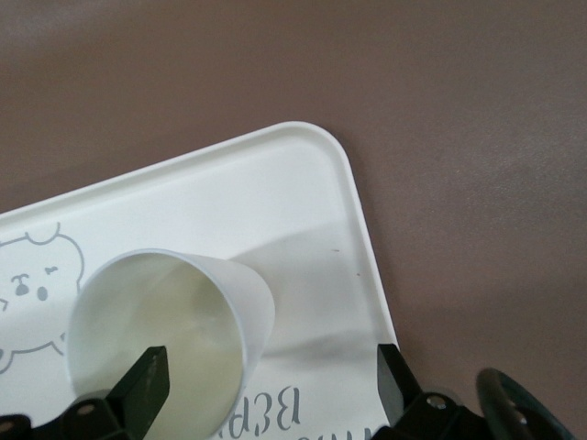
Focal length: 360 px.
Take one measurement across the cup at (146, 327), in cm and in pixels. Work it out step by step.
True size ≈ 7.4 cm
Opposite edges: (80, 294), (247, 378)
Size in pixels = sqrt((247 - 80)^2 + (378 - 294)^2) = 187 px
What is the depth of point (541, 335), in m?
0.184
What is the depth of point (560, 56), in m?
0.188
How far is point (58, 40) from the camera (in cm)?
24.9
